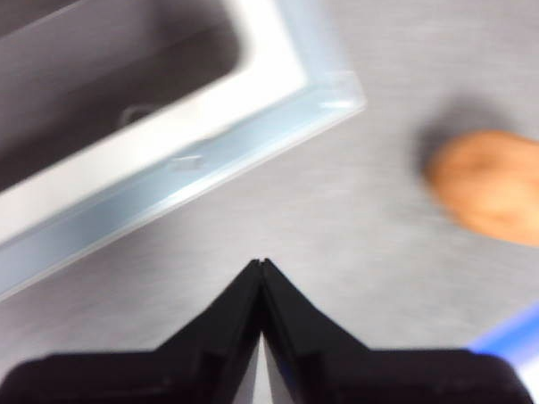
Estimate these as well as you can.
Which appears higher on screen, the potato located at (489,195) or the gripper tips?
the potato located at (489,195)

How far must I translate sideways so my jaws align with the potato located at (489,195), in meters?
0.135 right

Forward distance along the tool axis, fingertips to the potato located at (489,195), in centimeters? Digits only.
12.1

